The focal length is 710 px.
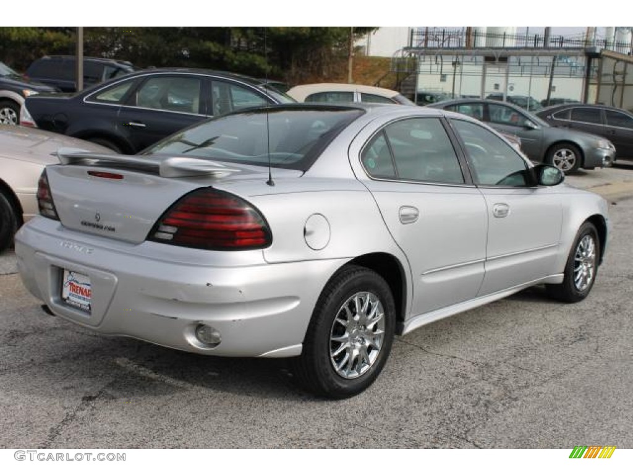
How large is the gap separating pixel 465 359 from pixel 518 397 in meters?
0.59

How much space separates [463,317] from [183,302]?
2.61 meters

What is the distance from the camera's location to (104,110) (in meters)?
8.41

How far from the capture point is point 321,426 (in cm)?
323

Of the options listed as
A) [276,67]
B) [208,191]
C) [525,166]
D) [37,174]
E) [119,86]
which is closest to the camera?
[208,191]

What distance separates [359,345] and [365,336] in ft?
0.19

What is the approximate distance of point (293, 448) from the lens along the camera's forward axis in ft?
9.91

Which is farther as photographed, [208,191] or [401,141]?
[401,141]

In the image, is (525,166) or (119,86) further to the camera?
(119,86)

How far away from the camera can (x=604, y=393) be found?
12.2 feet

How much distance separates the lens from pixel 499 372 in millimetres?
3998

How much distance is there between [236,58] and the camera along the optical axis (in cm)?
3064

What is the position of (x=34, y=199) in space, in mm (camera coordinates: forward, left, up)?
(5953, 2357, 318)

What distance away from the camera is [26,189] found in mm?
5926

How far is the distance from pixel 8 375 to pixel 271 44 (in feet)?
102

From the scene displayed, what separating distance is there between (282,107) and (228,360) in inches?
61.2

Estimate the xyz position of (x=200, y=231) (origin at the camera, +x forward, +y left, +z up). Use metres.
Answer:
(3.05, 0.50, 0.03)

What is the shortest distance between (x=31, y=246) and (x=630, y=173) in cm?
1558

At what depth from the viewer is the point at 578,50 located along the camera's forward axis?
29328mm

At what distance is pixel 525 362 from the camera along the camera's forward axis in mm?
4176

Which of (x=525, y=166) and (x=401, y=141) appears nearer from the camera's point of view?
(x=401, y=141)

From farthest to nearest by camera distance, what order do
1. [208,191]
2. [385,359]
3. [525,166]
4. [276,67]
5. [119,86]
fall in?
1. [276,67]
2. [119,86]
3. [525,166]
4. [385,359]
5. [208,191]

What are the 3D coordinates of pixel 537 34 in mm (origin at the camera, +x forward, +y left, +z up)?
(34469, -10687, 9820)
